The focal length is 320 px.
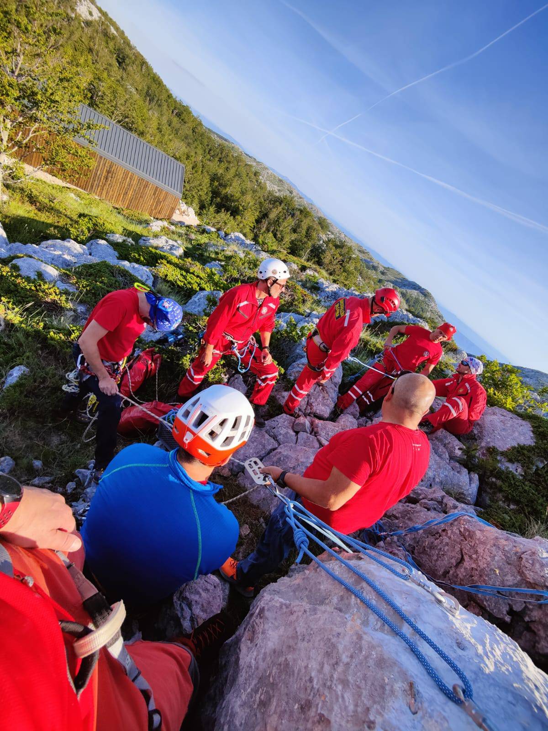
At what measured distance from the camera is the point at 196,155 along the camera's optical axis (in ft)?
144

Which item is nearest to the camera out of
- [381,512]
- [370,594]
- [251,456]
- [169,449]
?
[370,594]

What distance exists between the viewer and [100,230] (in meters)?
13.0

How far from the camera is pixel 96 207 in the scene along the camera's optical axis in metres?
18.9

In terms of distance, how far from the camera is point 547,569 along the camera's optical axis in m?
2.71

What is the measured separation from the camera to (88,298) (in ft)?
23.2

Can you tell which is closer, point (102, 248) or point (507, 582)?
point (507, 582)

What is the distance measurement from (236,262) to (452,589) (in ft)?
47.9

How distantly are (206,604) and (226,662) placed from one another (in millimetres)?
921

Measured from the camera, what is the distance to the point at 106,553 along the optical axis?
86.4 inches

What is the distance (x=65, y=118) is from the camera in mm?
13461

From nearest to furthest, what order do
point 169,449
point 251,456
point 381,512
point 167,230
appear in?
point 381,512 → point 169,449 → point 251,456 → point 167,230

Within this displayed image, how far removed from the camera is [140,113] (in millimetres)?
37094

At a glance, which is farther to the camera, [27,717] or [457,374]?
[457,374]

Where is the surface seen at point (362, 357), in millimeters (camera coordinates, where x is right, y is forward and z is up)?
(2664, 9641, 226)

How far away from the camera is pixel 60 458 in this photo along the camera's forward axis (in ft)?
13.5

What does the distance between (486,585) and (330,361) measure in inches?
141

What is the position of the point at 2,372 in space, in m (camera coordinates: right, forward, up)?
(-3.95, 4.68, -0.10)

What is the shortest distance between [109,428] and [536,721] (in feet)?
13.6

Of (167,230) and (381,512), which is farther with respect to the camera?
(167,230)

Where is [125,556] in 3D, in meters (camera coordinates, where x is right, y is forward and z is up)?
(-1.00, 2.16, -1.28)

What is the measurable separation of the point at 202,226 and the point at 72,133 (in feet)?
54.3

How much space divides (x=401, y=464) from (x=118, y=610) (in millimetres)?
2032
